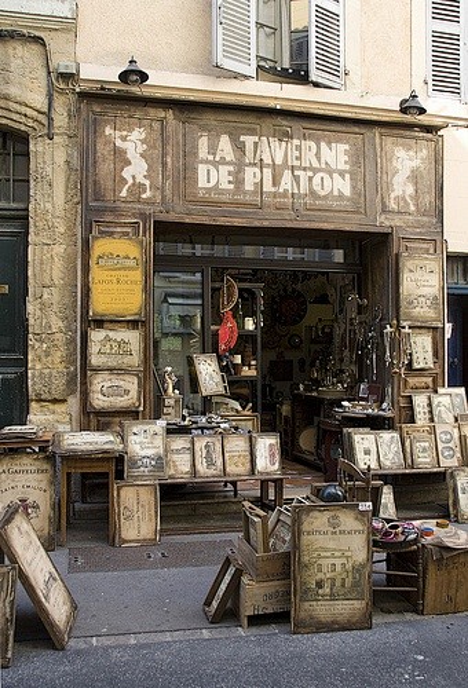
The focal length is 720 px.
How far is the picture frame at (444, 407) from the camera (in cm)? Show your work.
Opposite edges: (442, 394), (442, 423)
Actual size ≈ 34.5 cm
Size in pixels = 423 − 394 = 29 px
Distance from the camera = focal length × actual size / size in pixels = 720 × 34.5 / 29 = 856.6 cm
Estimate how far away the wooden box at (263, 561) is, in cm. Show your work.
Opposite edges: (235, 550), (290, 568)
Actual size ≈ 38.4 cm
Size in pixels = √((290 − 235)² + (568 − 550)²) = 58 px
Distance from the camera = focal length × actual size / size in pixels = 720 × 38.4 / 58 = 476.7 cm
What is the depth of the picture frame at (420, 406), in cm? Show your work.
Opposite edges: (420, 393), (423, 424)
Actual size ≈ 36.5 cm
Size in pixels = √((423 − 420)² + (424 − 393)²) = 31 px
Distance from the camera = focal length × actual size / size in pixels = 720 × 36.5 / 31 = 847.7 cm
